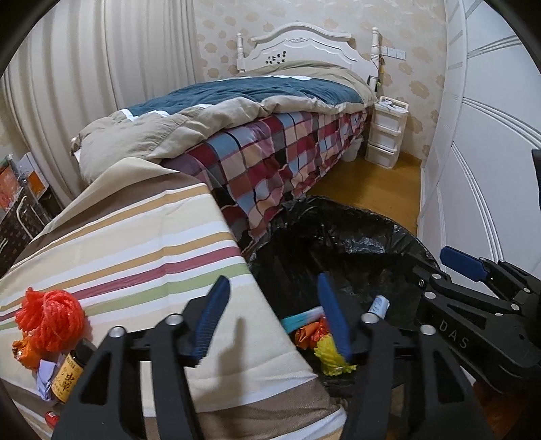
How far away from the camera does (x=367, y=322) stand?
7.1cm

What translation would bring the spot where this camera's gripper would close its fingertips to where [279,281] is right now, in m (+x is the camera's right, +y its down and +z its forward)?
(0.012, 0.044, 0.165)

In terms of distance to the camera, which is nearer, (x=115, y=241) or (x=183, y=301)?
(x=183, y=301)

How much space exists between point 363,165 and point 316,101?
106.4cm

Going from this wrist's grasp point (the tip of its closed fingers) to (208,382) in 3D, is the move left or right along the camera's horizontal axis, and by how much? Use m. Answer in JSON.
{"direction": "left", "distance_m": 0.039}

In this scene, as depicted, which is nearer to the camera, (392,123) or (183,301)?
(183,301)

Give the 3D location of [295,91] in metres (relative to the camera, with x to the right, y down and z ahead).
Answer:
(0.077, -0.447, 0.576)

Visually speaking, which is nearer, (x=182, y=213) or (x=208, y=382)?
(x=208, y=382)

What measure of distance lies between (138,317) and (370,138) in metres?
1.799

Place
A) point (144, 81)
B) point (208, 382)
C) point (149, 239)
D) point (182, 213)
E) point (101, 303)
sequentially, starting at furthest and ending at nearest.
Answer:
1. point (144, 81)
2. point (182, 213)
3. point (149, 239)
4. point (101, 303)
5. point (208, 382)

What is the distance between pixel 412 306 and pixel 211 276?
0.269 meters

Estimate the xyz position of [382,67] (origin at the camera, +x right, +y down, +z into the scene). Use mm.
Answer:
(971, -1394, 1213)

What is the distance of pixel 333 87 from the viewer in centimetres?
88.8

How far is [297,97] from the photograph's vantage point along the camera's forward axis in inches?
22.22

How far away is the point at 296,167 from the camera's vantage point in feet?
2.391

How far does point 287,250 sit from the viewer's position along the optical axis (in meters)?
0.311

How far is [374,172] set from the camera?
1461 mm

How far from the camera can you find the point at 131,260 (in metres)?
0.168

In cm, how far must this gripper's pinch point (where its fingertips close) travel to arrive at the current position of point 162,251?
11.2

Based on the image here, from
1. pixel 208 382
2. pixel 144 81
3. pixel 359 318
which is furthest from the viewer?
pixel 144 81

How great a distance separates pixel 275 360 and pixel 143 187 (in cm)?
26.0

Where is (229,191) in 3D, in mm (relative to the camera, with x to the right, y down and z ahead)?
(-102, -88, 491)

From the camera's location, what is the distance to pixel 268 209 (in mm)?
652

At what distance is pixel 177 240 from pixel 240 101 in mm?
422

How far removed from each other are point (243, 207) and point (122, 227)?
0.367m

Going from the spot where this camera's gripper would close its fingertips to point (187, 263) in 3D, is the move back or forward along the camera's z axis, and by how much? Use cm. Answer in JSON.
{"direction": "forward", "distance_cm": 3.5}

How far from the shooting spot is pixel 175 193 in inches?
9.58
